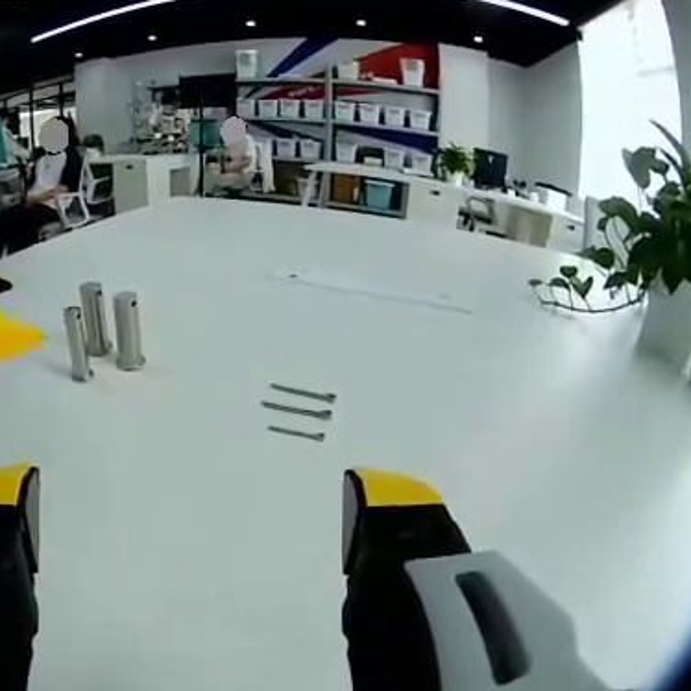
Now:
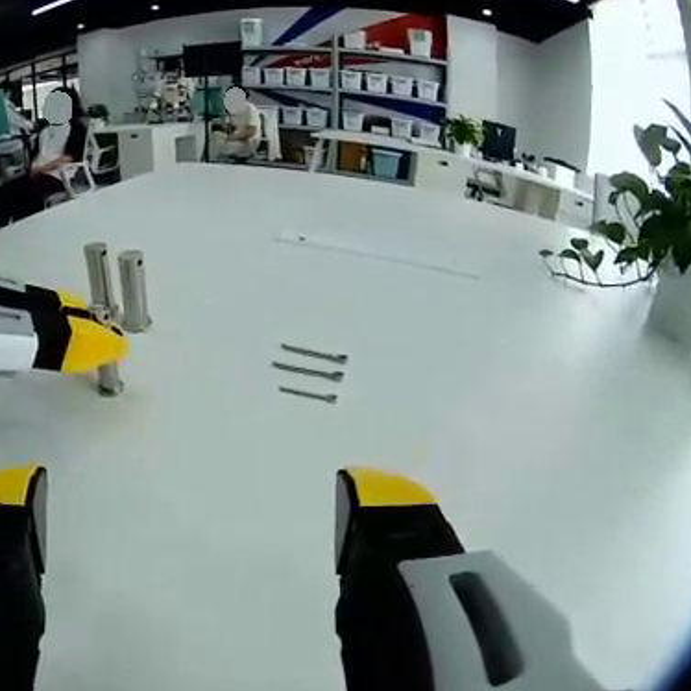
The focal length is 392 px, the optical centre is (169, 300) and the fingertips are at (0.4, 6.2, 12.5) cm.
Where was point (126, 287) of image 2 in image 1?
[120, 326]
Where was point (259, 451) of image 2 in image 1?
[248, 487]
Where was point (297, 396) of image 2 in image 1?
[285, 434]
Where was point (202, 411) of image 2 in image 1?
[193, 447]
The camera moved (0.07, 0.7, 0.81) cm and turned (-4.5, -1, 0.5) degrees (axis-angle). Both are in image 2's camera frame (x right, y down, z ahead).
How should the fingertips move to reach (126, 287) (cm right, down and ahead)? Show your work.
Same point in image 1: (120, 326)
Lens distortion: small
With the camera's turn undone = (120, 326) rotated by (4.5, 1, -0.5) degrees = (127, 296)
Parallax in y = 296 - 287 = 9 px, too small to triangulate
Depth ≈ 30.7 cm
Right of the camera = (x - centre x) * depth / focal length = (126 - 169) * 30.7 / 392 = -3.4 cm
Down from the camera = (y - centre y) * depth / focal length = (287 - 300) * 30.7 / 392 = -1.0 cm
Offset = (right, down, depth) - fingertips = (-3.4, -1.0, 30.7) - (0.4, 6.2, 12.5) = (-3.8, -7.2, 18.2) cm
If I closed now, would that point be between the fingertips? no
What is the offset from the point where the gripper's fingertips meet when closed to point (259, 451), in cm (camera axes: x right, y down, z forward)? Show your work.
Same point in image 1: (248, 487)
Lens distortion: too large to triangulate
Depth ≈ 20.4 cm
Right of the camera ≈ 5.0 cm
Down from the camera ≈ 8.5 cm
Offset = (right, down, depth) - fingertips = (5.0, 8.5, 20.4) - (0.4, 6.2, 12.5) = (4.6, 2.3, 7.9) cm
If I closed now, would that point be between the fingertips? no
